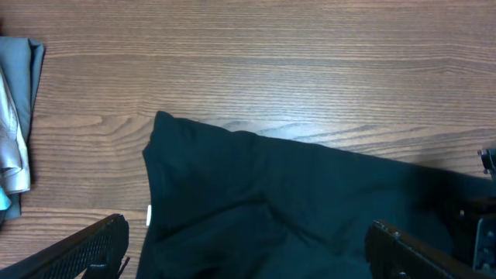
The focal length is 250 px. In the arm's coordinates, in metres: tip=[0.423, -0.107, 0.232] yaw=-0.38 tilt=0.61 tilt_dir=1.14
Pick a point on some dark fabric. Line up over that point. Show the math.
Dark fabric: at (267, 204)
Spot straight below the gripper: (240, 194)
Error right in the picture ≈ 0.035 m
Error up in the picture ≈ -0.012 m
Picture right, in the arm's axes = (cos(yaw), sin(yaw)) = (cos(-0.38), sin(-0.38)) = (0.929, -0.371)
Picture up, in the arm's axes = (-sin(yaw), cos(yaw)) = (0.371, 0.929)
Move = error right × picture right + error up × picture up = 0.035 × (0.929, -0.371) + (-0.012) × (0.371, 0.929) = (0.028, -0.024) m
Goal = tip + move = (0.423, -0.107) + (0.028, -0.024) = (0.451, -0.131) m
Distance to move = √(0.028² + (-0.024)²) = 0.037 m
Lined up to begin with (within 0.02 m)? 0.037 ≥ 0.02, so no
